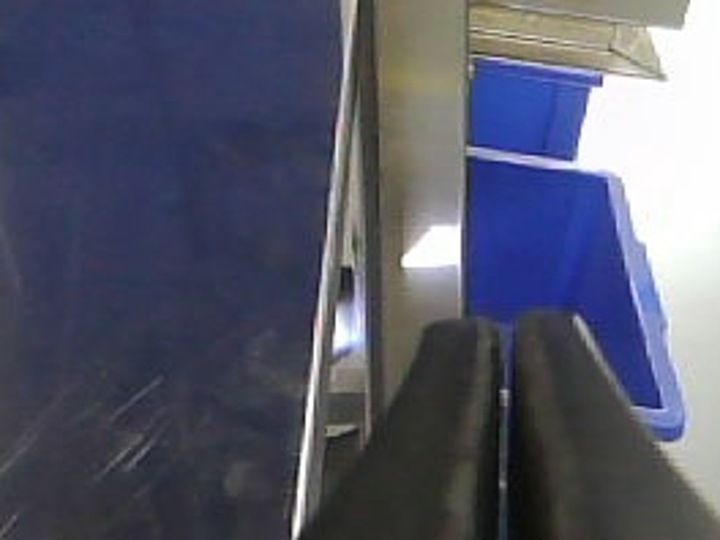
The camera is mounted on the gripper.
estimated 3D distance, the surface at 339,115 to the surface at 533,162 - 77.7 cm
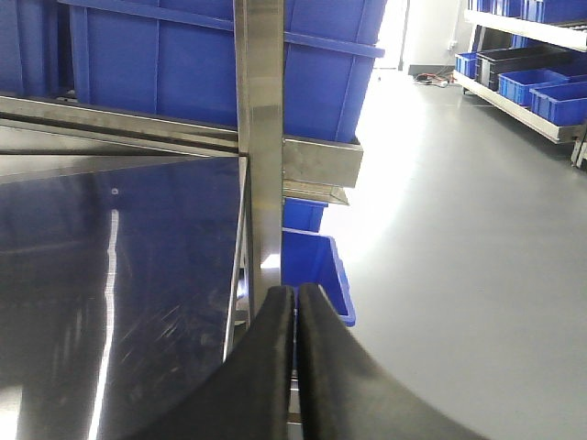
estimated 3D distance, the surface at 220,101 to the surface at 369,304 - 108.8 cm
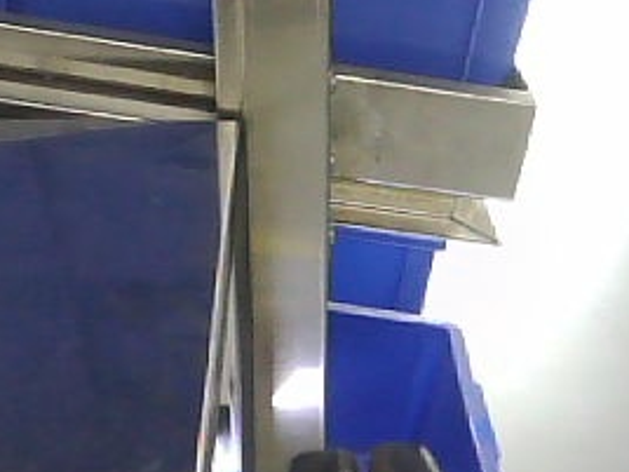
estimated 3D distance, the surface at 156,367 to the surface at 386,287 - 95.0 cm
